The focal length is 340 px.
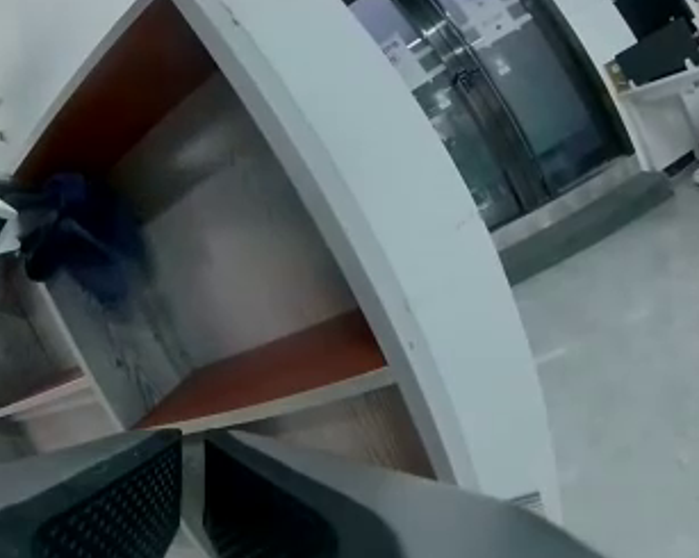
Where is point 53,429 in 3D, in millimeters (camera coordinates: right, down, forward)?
(-527, 309, 460)

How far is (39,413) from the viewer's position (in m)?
0.453

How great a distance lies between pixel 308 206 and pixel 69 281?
254 millimetres

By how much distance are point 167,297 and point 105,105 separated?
0.746 ft

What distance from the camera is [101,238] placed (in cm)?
27.2

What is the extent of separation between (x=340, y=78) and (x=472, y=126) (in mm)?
2804

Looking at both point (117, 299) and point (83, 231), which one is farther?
point (117, 299)

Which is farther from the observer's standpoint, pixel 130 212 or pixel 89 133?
pixel 130 212

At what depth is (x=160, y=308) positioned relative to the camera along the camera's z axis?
36.6 cm

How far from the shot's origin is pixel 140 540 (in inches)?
2.83

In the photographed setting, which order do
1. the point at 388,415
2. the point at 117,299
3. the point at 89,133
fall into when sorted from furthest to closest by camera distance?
the point at 388,415 > the point at 117,299 > the point at 89,133

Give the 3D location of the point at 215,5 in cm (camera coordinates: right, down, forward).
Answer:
(-8.0, -20.4, 20.0)

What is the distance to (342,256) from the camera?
0.193m

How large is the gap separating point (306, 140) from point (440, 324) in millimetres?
202

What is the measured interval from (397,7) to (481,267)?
3036 millimetres

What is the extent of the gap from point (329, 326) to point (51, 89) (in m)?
0.462

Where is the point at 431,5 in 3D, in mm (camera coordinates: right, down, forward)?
(822, -2087, 2454)

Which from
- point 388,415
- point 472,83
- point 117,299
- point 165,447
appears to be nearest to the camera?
point 165,447

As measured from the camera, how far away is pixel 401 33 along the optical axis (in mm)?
2529

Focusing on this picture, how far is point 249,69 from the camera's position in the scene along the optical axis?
0.569 ft

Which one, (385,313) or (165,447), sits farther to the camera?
(385,313)

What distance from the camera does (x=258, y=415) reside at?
0.229 meters

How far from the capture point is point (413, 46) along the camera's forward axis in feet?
8.398
